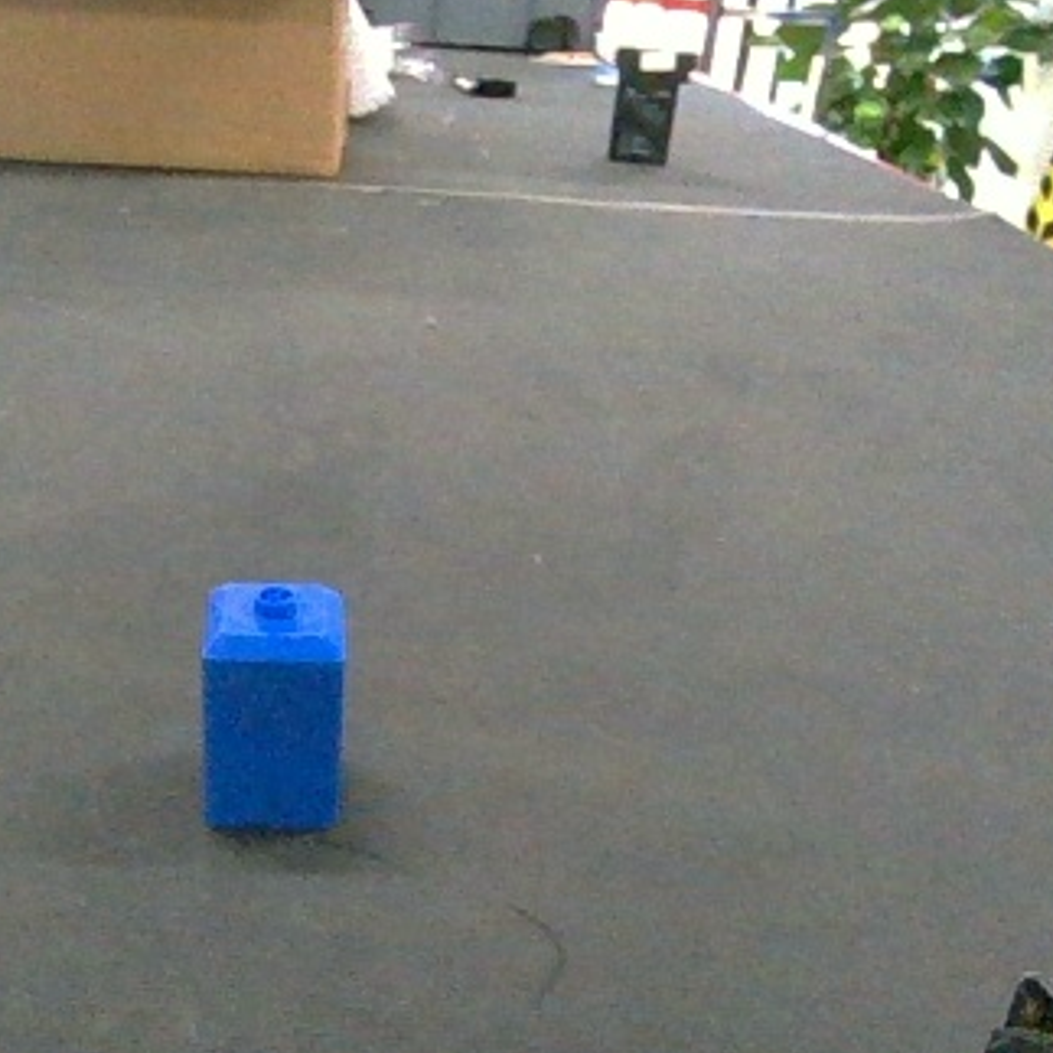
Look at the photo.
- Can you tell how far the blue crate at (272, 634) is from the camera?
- approximately 0.421 m
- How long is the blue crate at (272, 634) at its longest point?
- approximately 0.083 m
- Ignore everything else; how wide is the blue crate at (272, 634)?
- approximately 0.045 m
